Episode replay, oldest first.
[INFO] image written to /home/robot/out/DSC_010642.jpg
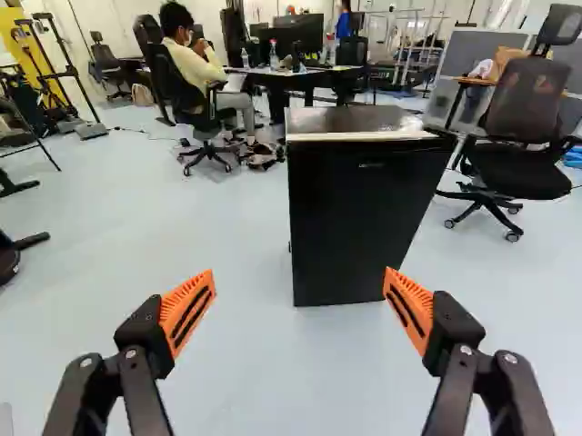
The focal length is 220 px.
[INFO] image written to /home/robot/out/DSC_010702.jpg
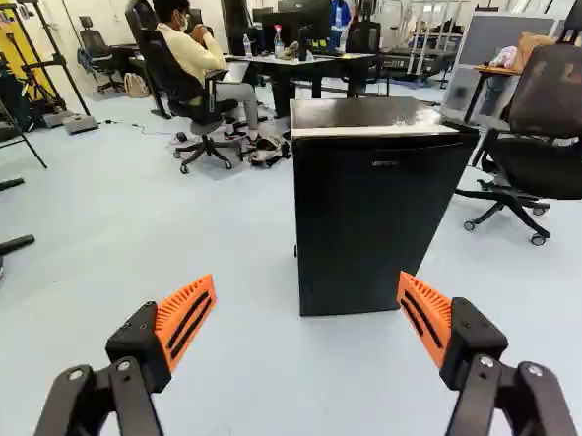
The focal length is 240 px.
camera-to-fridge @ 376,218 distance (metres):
0.70
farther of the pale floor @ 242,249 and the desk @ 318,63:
desk
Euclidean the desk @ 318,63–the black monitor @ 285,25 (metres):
0.56
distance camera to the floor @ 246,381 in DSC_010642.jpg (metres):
0.82
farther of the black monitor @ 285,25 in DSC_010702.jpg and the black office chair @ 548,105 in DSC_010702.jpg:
black monitor
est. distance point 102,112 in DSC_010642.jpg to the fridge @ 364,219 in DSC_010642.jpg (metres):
6.27
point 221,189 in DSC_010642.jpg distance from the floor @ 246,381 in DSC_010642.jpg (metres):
1.54
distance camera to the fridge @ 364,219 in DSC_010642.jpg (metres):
0.73
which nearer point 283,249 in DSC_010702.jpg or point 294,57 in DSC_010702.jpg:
point 283,249 in DSC_010702.jpg
